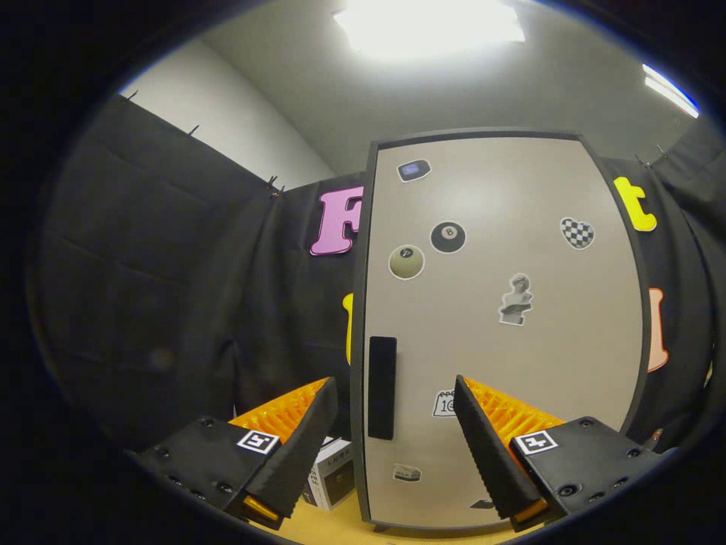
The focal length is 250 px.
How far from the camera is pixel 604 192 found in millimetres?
195

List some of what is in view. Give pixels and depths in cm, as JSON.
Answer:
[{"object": "dark handle", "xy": [382, 387], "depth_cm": 24.6}]

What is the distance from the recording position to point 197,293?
2.482 ft

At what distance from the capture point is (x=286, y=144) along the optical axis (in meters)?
1.784

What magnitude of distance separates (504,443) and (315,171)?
8.176 feet

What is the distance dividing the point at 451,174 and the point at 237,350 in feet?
2.995

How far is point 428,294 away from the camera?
26.9 cm

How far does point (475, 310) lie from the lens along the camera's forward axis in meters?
0.239

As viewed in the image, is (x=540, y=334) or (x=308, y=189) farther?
(x=308, y=189)

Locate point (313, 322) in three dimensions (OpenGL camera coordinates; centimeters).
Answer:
(-16.3, -18.2, -77.5)

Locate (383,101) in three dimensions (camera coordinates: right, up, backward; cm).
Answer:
(7.6, 153.0, -148.4)

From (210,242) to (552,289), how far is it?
1053 mm

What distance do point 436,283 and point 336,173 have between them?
8.594 ft

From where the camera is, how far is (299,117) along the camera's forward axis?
173.7 cm

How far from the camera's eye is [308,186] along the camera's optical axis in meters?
1.096

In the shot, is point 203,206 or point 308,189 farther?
point 308,189

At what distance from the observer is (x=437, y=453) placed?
0.198 m
